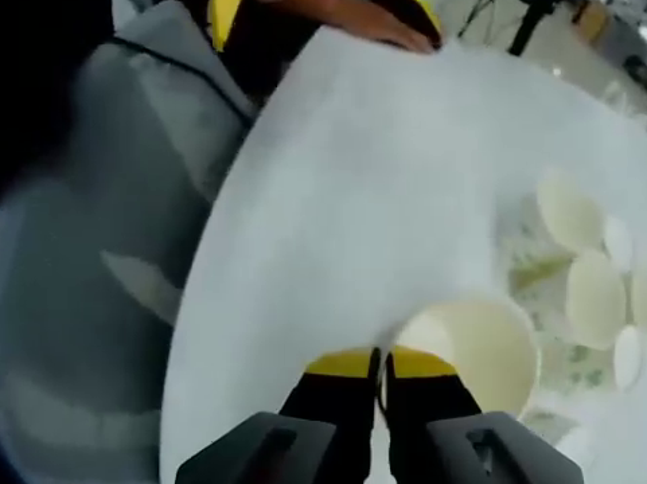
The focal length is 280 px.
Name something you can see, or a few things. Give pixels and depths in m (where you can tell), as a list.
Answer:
- single cup [479, 348]
- table [336, 203]: 0.250 m

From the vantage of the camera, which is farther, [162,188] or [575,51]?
[575,51]

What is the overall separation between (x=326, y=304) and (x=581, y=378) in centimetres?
21.5

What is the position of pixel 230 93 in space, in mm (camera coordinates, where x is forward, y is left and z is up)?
(270, 108, 156)

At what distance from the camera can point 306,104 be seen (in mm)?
301

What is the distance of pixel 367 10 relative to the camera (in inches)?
12.65

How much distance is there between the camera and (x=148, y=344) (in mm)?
218

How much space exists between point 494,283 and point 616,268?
113 millimetres

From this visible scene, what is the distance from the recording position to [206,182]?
26.8 cm

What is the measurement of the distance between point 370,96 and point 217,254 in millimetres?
245

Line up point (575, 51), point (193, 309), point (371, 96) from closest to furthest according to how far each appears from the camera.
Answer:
point (193, 309) < point (371, 96) < point (575, 51)

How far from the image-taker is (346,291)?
221 millimetres

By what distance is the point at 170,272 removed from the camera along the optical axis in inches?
9.46

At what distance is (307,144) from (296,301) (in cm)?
15.5

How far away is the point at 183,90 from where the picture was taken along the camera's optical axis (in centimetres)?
22.2

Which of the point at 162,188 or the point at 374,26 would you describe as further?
the point at 374,26

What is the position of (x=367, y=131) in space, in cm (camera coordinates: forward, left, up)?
(28.3, -4.4, 11.7)

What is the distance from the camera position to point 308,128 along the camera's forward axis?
28.6cm
